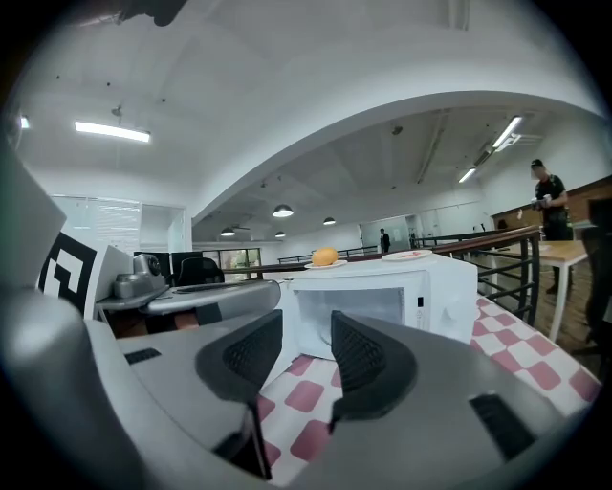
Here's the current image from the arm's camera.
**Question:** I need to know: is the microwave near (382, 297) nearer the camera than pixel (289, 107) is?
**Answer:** Yes

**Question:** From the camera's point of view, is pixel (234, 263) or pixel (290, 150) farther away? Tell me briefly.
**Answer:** My answer is pixel (234, 263).

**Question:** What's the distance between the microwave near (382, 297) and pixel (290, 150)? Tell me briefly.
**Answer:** My estimate is 1.53 meters.

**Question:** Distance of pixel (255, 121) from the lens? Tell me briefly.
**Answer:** 1.60 meters or so.

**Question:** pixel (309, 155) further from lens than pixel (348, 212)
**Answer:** No

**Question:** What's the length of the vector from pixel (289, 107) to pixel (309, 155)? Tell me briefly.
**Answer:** It comes to 1.68 meters.

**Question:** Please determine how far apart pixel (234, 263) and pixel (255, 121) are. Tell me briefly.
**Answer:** Approximately 5.46 meters.

